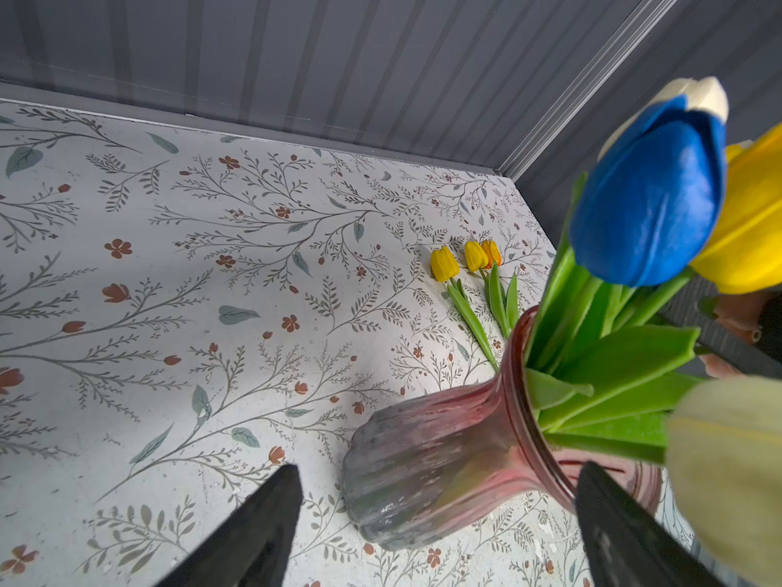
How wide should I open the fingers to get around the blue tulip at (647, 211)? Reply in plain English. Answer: The real-world width of the blue tulip at (647, 211) is close to 30 millimetres.
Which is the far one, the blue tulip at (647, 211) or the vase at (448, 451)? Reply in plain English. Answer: Of the blue tulip at (647, 211) and the vase at (448, 451), the one farther from the camera is the vase.
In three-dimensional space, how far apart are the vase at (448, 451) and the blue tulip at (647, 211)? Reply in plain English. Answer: The distance separating the vase at (448, 451) and the blue tulip at (647, 211) is roughly 163 millimetres.
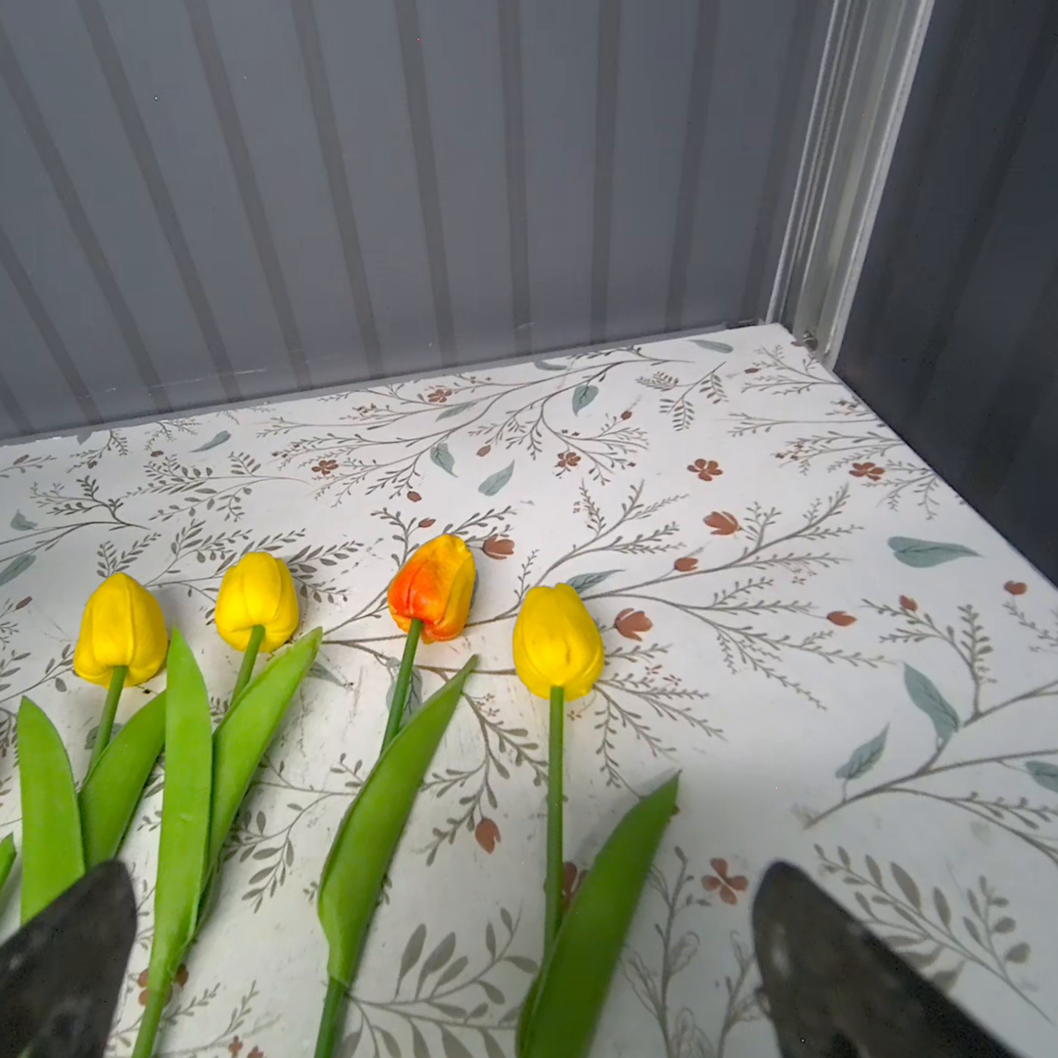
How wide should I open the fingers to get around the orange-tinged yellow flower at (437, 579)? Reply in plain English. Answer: The real-world width of the orange-tinged yellow flower at (437, 579) is close to 32 millimetres.
